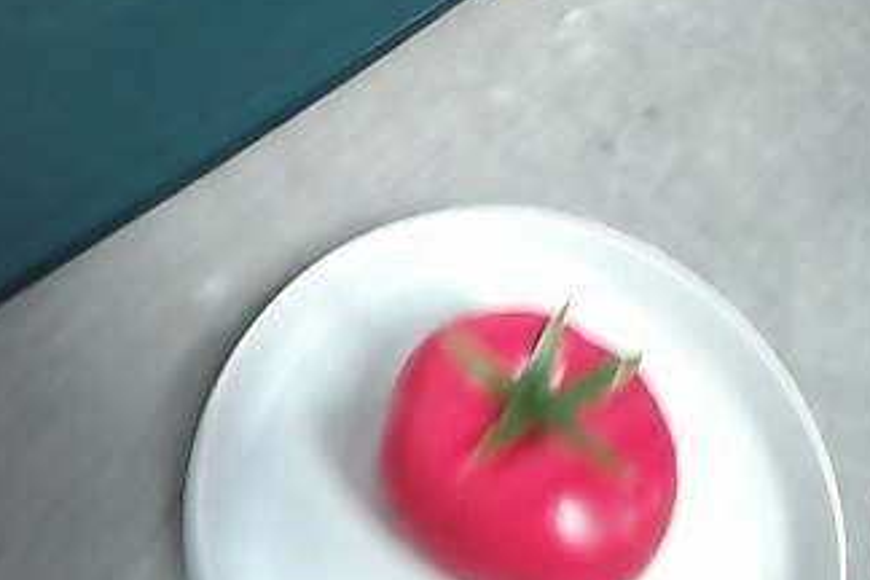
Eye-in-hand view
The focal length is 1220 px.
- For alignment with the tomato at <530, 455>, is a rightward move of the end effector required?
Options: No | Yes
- Yes
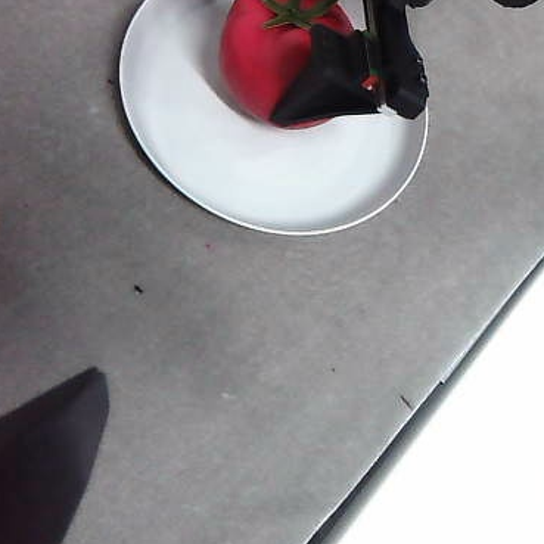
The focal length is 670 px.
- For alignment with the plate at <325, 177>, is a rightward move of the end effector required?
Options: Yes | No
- No
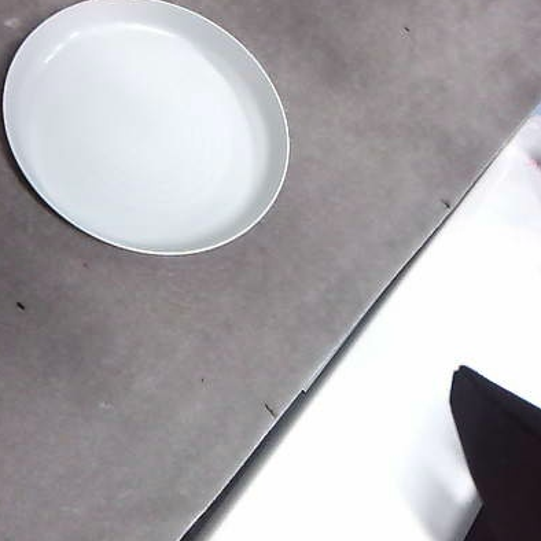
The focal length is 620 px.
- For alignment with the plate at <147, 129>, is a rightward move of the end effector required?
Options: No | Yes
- No
